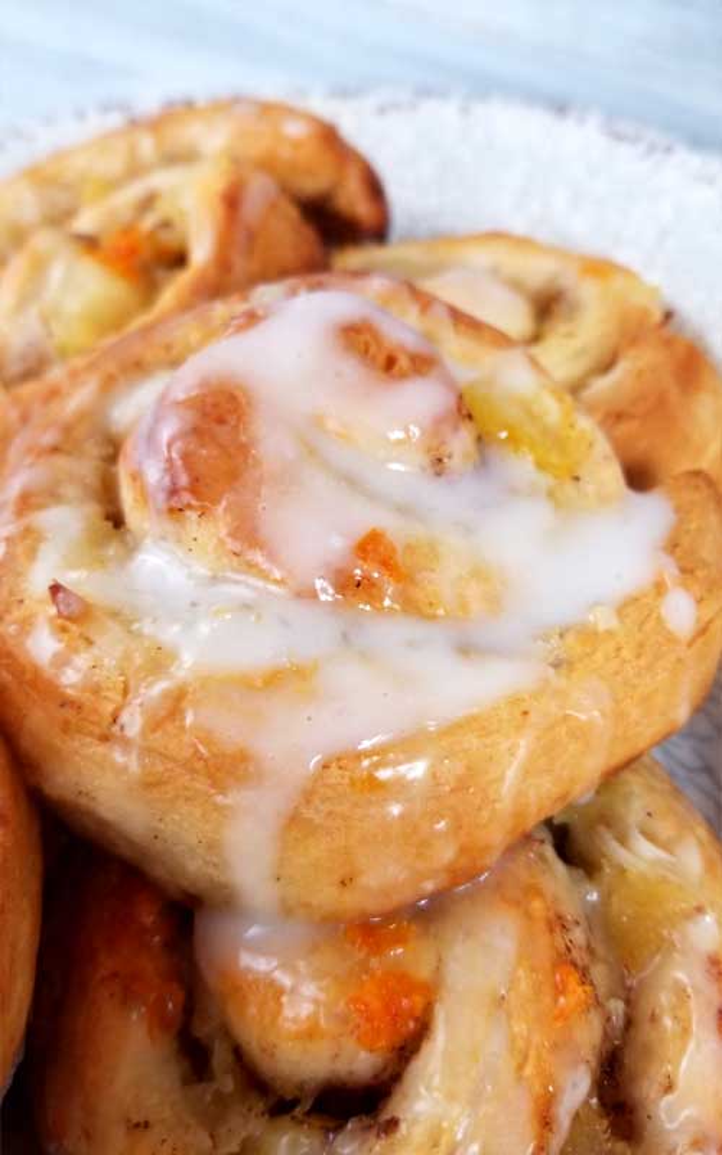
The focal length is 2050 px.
**Question:** From where this photo was taken, how far away is the small orange zest bit at 389,1009?
1. 15 centimetres
2. 22 centimetres
3. 33 centimetres
4. 48 centimetres
**Answer:** 2.

**Question:** camera to the point at 64,685 distance pls
1. 23 centimetres
2. 46 centimetres
3. 65 centimetres
4. 32 centimetres
**Answer:** 1.

**Question:** I'd like to know the distance between the white icing glaze at 316,526 and the small orange zest bit at 389,1009.
1. 2 centimetres
2. 1 centimetre
3. 5 centimetres
4. 12 centimetres
**Answer:** 3.

**Question:** I'd like the distance from the camera to the white icing glaze at 316,526.
1. 11 centimetres
2. 23 centimetres
3. 49 centimetres
4. 5 centimetres
**Answer:** 2.

**Question:** please estimate depth for the point at 316,602
1. 77 centimetres
2. 42 centimetres
3. 12 centimetres
4. 23 centimetres
**Answer:** 4.

**Question:** What distance separates the point at 286,641 from the camera?
1. 46 centimetres
2. 22 centimetres
3. 11 centimetres
**Answer:** 2.

